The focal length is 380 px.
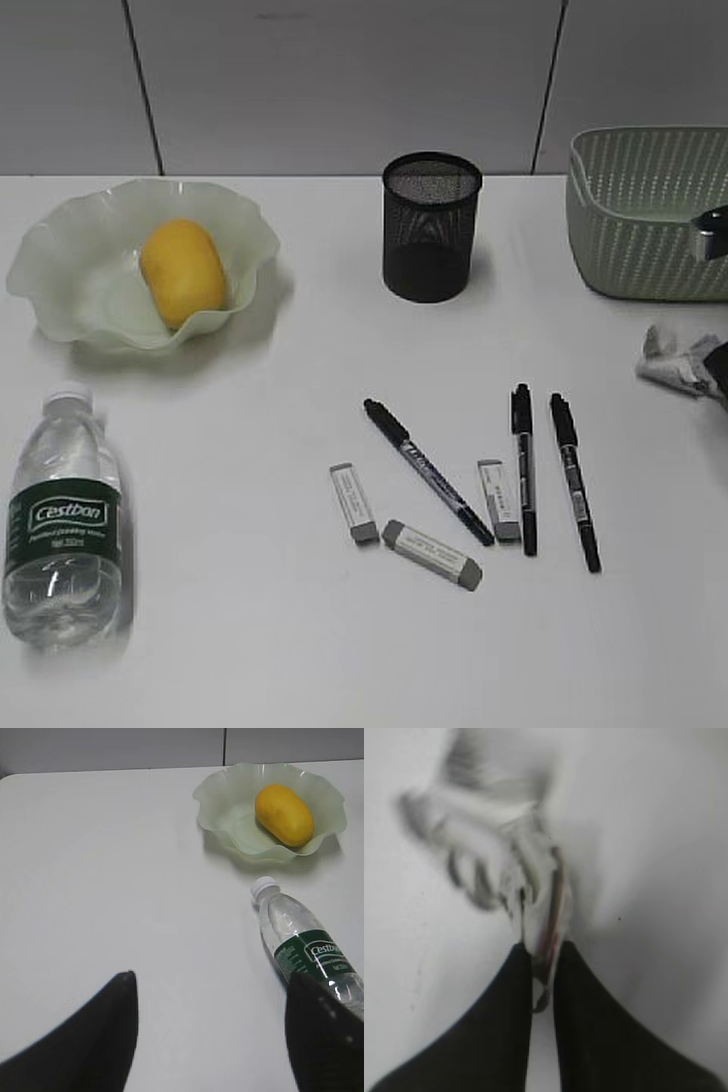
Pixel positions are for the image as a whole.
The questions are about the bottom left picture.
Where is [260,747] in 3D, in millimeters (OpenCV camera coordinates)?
(138, -286, 662)

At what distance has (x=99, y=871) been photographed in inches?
20.22

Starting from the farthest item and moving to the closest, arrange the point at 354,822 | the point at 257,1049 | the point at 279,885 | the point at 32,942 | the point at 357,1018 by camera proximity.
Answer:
the point at 354,822
the point at 279,885
the point at 32,942
the point at 257,1049
the point at 357,1018

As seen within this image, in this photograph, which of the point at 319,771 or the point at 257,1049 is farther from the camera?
the point at 319,771

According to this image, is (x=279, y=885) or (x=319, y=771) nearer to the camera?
(x=279, y=885)

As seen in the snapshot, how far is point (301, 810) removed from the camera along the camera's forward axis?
0.505 metres

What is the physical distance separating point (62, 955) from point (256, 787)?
377mm

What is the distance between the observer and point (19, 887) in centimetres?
50.0

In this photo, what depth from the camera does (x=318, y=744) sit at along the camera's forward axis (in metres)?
0.662

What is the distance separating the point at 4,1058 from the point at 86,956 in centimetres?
11.8

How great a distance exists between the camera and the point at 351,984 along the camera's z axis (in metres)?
0.343

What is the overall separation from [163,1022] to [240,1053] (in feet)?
0.252

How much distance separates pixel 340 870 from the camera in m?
0.498

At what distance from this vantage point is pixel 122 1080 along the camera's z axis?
0.348 feet

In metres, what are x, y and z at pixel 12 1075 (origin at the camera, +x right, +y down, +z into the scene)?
(-0.029, 0.028, 0.069)

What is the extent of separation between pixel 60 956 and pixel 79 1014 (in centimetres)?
35.2

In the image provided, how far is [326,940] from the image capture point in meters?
0.371
